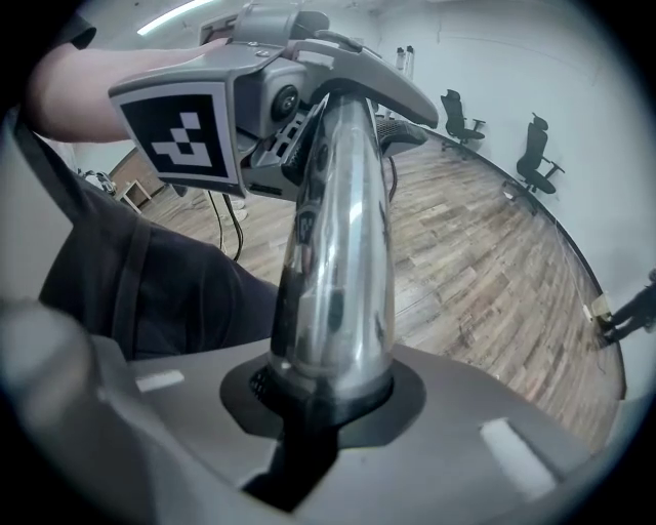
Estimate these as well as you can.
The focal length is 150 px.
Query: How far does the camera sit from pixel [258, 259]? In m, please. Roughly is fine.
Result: 1.1
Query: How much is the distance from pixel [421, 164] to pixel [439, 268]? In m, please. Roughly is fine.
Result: 1.6
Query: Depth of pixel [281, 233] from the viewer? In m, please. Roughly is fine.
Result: 1.2
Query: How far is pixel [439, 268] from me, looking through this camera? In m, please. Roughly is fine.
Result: 0.9
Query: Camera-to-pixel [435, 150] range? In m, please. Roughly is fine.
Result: 1.9
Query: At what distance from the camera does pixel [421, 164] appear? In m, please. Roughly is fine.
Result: 1.7
